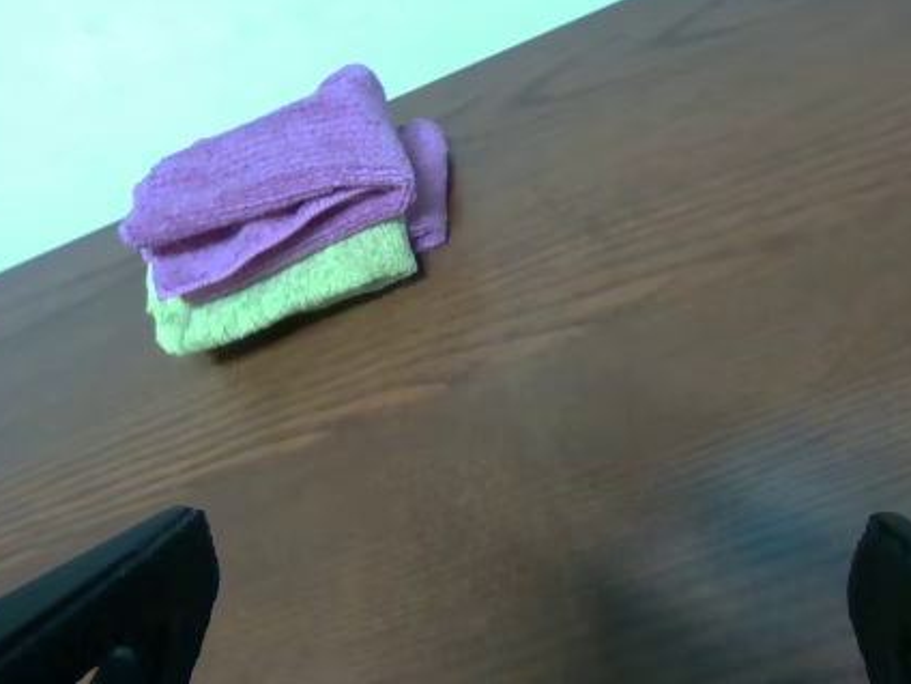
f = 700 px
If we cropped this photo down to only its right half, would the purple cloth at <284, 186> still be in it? No.
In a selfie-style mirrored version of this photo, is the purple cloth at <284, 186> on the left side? No.
